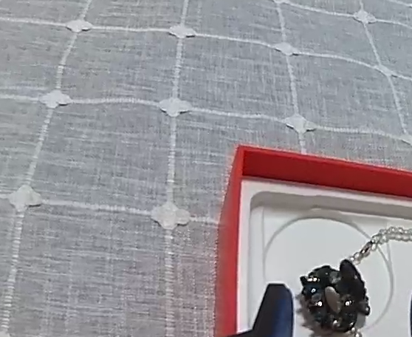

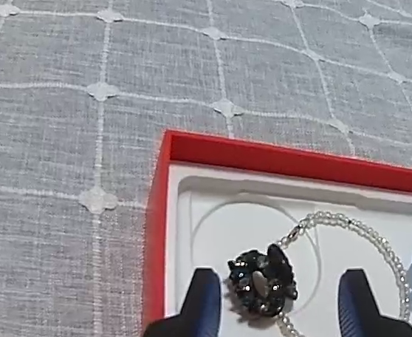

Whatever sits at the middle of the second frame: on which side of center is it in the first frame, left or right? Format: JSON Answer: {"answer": "right"}
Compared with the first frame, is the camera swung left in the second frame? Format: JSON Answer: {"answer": "no"}
